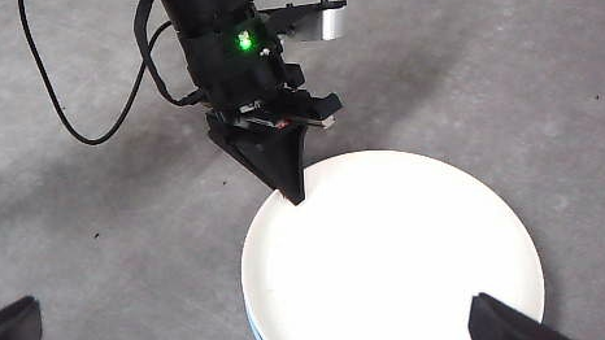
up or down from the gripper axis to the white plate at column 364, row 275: down
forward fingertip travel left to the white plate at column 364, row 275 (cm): 28
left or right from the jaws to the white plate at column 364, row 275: right
